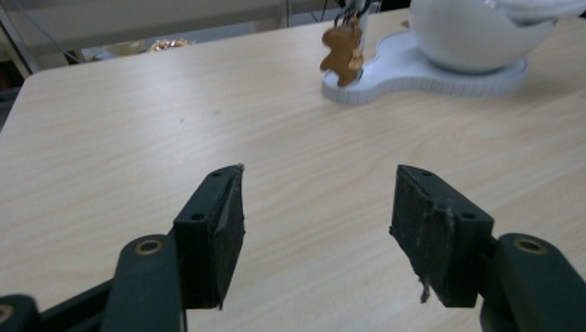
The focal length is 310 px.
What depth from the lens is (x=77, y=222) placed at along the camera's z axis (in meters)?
0.198

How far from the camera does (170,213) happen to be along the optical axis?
0.203 meters

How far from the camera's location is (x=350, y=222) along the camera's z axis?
19.6 centimetres

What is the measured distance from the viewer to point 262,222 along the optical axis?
0.645 ft

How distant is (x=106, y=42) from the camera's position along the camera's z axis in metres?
1.345

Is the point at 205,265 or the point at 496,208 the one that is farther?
the point at 496,208

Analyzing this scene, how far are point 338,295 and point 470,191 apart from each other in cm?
12.6

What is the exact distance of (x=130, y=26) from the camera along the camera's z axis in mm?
1352

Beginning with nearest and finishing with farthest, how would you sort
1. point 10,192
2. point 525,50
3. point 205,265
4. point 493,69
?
point 205,265 → point 10,192 → point 525,50 → point 493,69

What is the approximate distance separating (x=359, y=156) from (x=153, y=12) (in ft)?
4.789

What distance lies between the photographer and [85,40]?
1305 mm

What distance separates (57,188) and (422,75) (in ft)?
1.115

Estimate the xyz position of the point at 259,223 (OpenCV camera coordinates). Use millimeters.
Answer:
(-21, 36, 196)

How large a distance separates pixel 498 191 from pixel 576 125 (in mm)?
136

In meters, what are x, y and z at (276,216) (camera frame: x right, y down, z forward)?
(-0.011, 0.033, 0.200)

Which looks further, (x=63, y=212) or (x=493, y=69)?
(x=493, y=69)

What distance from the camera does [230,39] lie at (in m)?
0.455

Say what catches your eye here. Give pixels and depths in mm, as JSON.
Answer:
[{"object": "small brown gingerbread charm", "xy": [342, 53], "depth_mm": 281}, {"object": "white bowl", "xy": [466, 40], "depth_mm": 286}]
